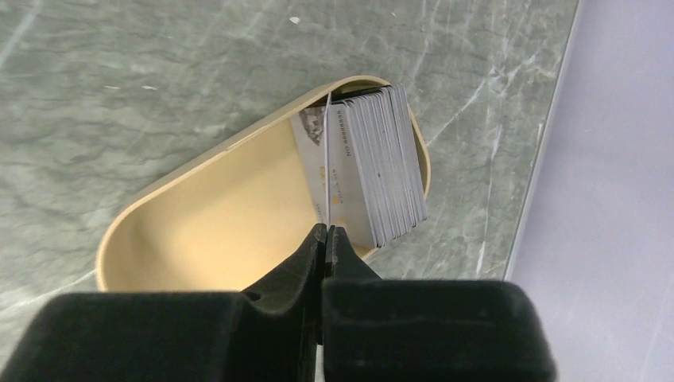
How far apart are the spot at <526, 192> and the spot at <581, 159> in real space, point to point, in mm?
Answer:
69 millimeters
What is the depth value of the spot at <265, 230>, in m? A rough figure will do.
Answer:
0.23 meters
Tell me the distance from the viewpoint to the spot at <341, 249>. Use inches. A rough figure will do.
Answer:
4 inches
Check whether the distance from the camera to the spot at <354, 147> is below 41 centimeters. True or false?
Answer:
true
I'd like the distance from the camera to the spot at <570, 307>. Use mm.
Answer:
342 millimeters
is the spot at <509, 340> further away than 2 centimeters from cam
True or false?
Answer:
true
